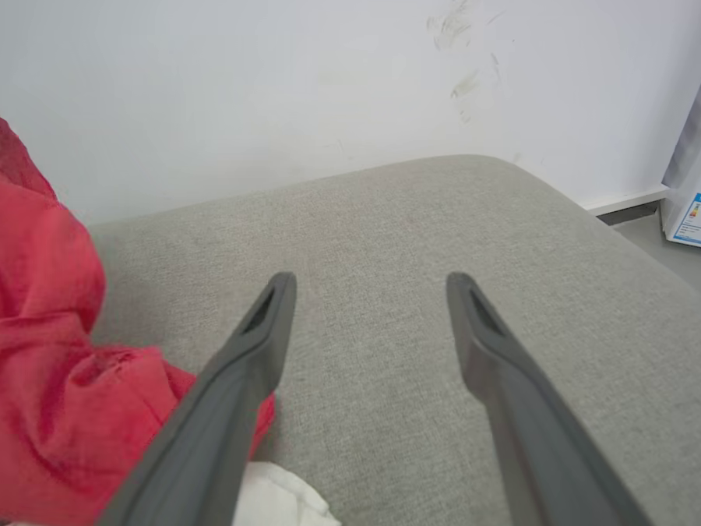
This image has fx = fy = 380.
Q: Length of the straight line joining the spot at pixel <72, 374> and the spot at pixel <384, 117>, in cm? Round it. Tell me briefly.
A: 52 centimeters or so.
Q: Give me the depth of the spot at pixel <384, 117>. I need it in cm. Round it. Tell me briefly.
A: Estimated at 57 centimeters.
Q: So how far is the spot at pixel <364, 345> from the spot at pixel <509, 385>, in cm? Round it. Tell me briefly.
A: I get 16 centimeters.
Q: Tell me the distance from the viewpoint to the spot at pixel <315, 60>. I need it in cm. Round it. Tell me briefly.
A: Its depth is about 51 centimeters.
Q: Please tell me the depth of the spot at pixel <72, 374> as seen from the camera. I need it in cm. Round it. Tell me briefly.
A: About 15 centimeters from the camera.
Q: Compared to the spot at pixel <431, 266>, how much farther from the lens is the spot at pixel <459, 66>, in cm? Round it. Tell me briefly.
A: 27 centimeters more distance.
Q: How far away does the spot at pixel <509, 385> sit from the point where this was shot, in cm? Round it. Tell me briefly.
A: 7 centimeters from the camera.
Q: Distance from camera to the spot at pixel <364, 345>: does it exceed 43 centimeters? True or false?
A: False
